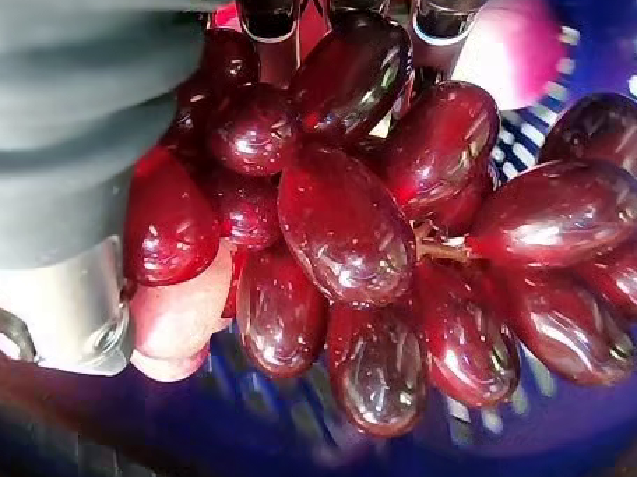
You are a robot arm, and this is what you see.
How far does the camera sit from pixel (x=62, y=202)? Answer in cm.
Roughly 5.9 cm.
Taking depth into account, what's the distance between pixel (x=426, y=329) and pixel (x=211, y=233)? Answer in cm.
About 4.9 cm.
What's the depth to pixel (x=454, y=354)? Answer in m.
0.092 m.
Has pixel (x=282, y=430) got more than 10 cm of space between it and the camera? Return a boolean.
true
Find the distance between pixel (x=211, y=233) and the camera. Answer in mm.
Around 84 mm.
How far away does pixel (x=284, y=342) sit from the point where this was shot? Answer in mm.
Its depth is about 89 mm.
